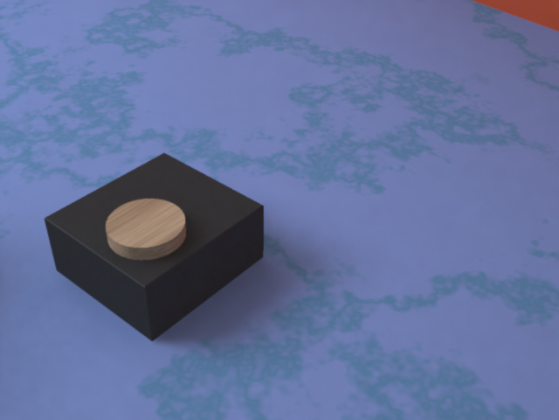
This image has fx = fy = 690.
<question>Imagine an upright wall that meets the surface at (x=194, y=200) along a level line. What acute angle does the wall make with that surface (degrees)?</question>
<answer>90 degrees</answer>
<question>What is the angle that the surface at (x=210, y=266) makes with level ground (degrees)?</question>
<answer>90 degrees</answer>
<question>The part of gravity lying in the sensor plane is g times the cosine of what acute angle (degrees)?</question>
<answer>38 degrees</answer>
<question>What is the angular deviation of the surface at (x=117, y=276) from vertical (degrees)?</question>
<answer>0 degrees</answer>
